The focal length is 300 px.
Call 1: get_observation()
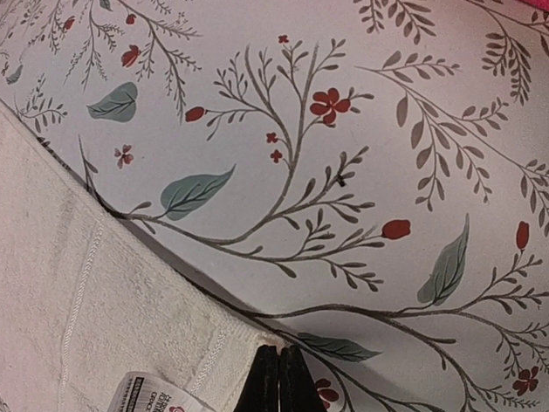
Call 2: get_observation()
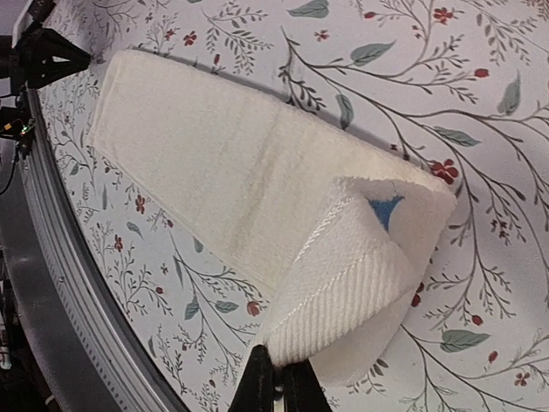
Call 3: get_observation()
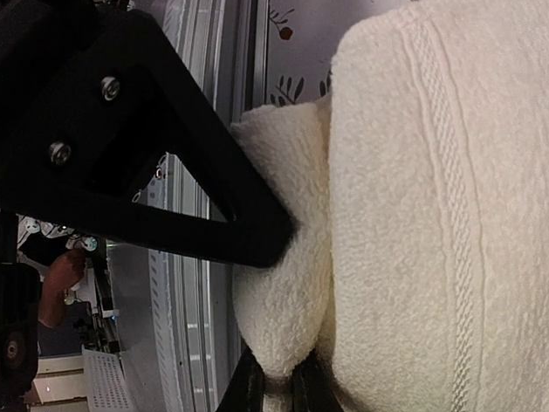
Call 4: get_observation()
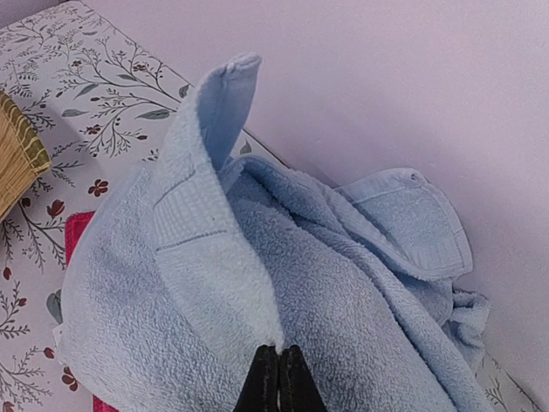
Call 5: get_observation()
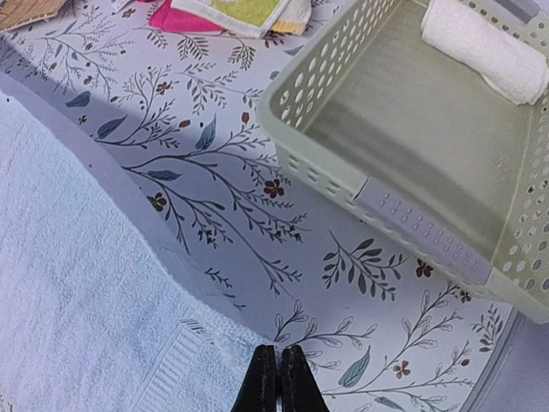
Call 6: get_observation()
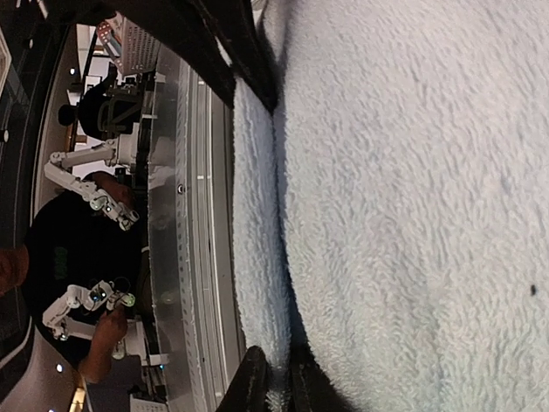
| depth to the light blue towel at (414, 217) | 2.0 inches. |
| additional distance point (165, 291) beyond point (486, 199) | 14.7 inches. |
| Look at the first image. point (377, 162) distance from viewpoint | 3.7 inches. |
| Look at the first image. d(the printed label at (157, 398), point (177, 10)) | 7.1 inches. |
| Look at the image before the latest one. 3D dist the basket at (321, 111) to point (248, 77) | 2.8 inches. |
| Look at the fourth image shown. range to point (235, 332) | 3.9 inches. |
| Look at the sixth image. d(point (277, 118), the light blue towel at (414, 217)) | 2.4 inches. |
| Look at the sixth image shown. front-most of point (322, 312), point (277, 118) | Point (322, 312). |
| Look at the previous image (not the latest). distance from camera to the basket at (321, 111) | 8.9 inches. |
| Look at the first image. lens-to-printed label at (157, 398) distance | 4.3 inches. |
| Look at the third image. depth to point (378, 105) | 2.6 inches. |
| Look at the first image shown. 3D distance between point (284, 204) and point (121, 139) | 3.1 inches. |
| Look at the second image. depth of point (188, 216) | 9.6 inches. |
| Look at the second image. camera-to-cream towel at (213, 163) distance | 9.1 inches. |
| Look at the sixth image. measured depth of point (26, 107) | 103.7 inches. |
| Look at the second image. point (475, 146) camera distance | 5.7 inches. |
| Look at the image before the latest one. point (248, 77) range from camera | 9.4 inches. |
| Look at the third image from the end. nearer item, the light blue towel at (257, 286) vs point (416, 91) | The light blue towel at (257, 286). |
